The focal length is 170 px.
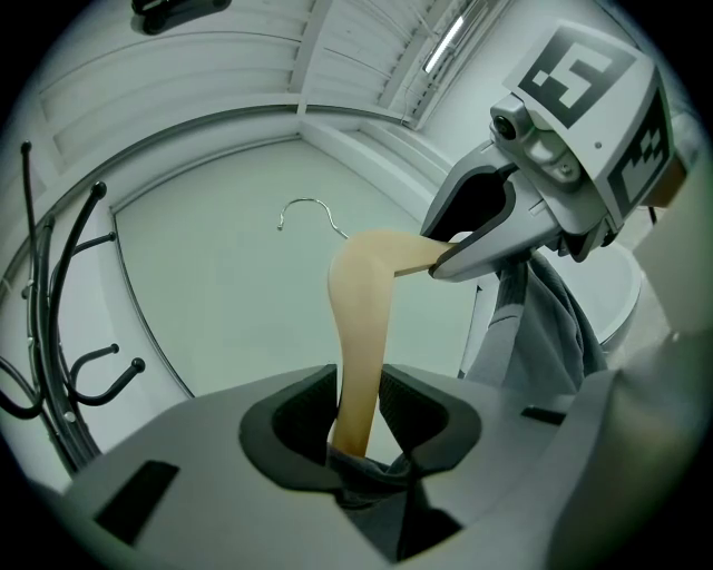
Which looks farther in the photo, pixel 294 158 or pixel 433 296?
pixel 294 158

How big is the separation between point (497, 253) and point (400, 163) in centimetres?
223.9

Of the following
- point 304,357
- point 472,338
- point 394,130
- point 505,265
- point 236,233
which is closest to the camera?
point 505,265

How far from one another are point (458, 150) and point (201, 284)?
474.6 centimetres

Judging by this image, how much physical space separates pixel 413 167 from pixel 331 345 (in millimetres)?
2289

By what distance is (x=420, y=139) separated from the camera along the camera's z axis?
8.314ft

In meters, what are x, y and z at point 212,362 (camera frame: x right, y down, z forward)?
(-0.492, 0.269, 0.432)

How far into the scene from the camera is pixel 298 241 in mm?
782

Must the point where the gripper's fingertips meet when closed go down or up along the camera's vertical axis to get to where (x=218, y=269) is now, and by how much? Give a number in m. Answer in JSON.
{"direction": "up", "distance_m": 0.108}

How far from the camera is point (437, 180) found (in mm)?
1830

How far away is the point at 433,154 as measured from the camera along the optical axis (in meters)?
2.226

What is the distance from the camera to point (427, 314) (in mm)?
866

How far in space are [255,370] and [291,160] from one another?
139.4 cm

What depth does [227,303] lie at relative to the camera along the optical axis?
540mm

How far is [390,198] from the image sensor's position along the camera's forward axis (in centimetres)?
129.4

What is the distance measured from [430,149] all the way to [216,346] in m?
3.436

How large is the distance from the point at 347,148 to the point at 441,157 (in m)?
2.020

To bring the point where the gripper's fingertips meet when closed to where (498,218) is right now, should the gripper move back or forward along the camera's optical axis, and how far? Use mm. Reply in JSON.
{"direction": "back", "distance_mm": 20}

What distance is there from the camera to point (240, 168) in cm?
86.6

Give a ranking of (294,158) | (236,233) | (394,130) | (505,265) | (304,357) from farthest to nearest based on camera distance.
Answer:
1. (394,130)
2. (294,158)
3. (236,233)
4. (304,357)
5. (505,265)

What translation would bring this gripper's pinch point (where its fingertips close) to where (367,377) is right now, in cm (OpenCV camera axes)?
(-0.1, 1.6, 0.3)

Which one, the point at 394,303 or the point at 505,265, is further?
the point at 394,303

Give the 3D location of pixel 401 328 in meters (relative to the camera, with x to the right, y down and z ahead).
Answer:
(0.209, 0.218, 0.770)

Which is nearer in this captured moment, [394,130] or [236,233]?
[236,233]

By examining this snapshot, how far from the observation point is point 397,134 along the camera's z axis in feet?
7.594

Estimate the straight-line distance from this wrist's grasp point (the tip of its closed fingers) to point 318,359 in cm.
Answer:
54.7

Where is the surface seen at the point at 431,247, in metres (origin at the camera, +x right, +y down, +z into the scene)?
(0.066, -0.032, 0.141)
